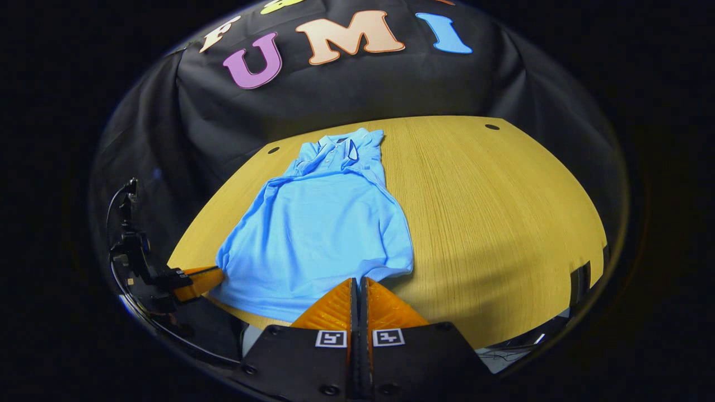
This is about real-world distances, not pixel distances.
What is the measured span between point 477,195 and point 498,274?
5.96 inches

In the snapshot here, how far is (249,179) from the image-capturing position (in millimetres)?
503

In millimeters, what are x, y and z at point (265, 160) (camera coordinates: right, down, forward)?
(-340, -169, 583)

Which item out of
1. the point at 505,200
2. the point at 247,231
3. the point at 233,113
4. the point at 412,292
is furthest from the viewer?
the point at 233,113

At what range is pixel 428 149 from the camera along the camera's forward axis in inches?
15.06

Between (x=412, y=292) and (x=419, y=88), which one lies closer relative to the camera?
(x=412, y=292)

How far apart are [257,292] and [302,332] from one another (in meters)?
0.202

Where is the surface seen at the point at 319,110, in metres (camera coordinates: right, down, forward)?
(-0.150, -0.408, 0.612)

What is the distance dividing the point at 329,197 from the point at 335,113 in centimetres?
48.3

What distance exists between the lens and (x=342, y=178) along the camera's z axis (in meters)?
0.367

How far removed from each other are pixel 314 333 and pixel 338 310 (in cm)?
3.2

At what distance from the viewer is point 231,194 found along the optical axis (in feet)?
1.523

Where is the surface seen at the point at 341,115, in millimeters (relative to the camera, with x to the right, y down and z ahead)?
(-61, -382, 626)

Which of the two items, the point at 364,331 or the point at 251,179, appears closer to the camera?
the point at 364,331

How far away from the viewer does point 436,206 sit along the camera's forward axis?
25.3 centimetres

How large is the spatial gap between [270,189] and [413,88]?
61.0 centimetres

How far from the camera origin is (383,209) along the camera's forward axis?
272mm

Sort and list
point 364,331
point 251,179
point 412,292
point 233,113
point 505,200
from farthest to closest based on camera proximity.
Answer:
point 233,113 → point 251,179 → point 505,200 → point 412,292 → point 364,331

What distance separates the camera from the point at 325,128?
26.61 inches

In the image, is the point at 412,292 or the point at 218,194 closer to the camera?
the point at 412,292

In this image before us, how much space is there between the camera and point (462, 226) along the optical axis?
21.5 centimetres

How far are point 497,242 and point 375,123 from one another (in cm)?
58.2

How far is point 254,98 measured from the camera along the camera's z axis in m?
0.534
